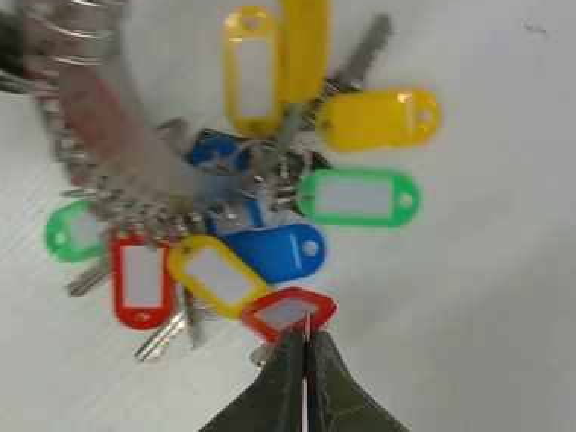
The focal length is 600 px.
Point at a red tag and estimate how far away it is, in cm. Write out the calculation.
Location: (140, 277)
Edge pixels: (114, 283), (170, 280)
Size in the image = sqrt((170 - 114)^2 + (283 - 280)^2) = 56 px
Real size ≈ 2.1 cm
Distance from the camera = focal length * real size / size in the image = 600 * 2.1 / 56 = 22.5 cm
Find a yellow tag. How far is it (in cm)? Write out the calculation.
Location: (397, 117)
Edge pixels: (315, 125), (439, 113)
Size in the image = sqrt((439 - 315)^2 + (125 - 113)^2) = 125 px
Real size ≈ 4.9 cm
Distance from the camera = focal length * real size / size in the image = 600 * 4.9 / 125 = 23.5 cm
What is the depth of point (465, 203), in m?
0.239
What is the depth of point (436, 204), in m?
0.239
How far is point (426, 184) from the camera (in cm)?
23.8
